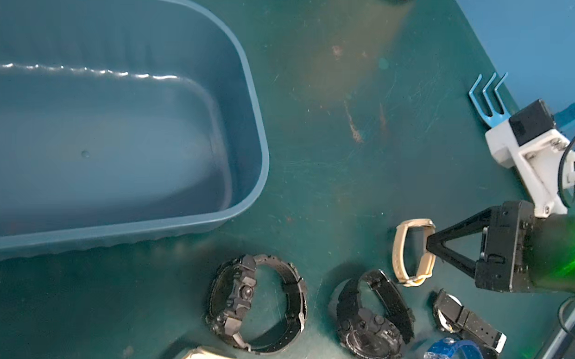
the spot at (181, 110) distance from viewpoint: 28.5 centimetres.
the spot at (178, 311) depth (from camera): 22.7 centimetres.
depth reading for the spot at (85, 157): 24.2 centimetres.
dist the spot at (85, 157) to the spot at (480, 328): 39.1 centimetres.
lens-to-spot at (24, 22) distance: 22.2 centimetres.
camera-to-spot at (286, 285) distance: 25.3 centimetres.
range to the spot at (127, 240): 22.8 centimetres.
